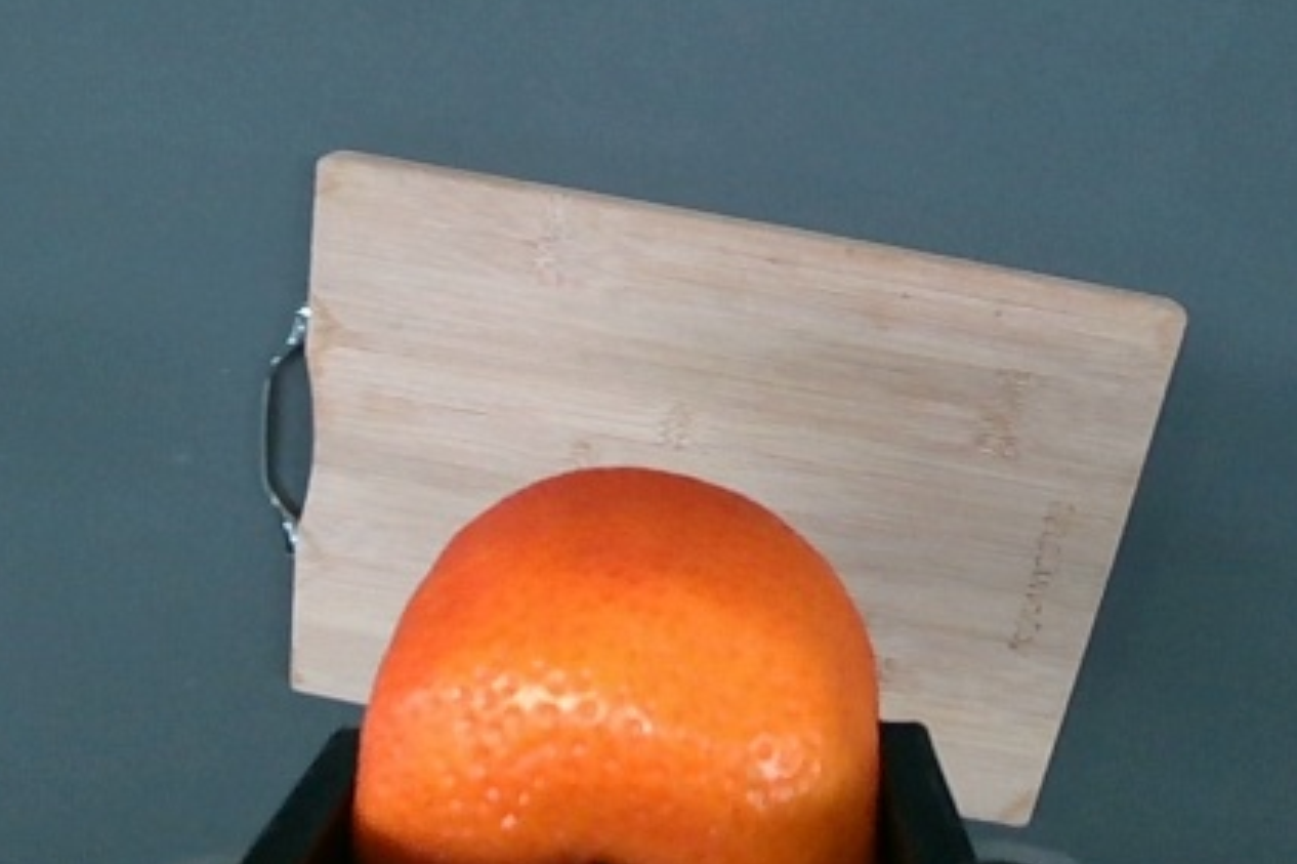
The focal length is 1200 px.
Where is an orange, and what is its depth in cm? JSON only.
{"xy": [619, 764], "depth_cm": 13.0}
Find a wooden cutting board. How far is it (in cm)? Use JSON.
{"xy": [938, 413], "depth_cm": 45.8}
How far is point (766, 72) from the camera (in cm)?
43.6
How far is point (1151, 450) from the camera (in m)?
0.471
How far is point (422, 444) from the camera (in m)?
0.482
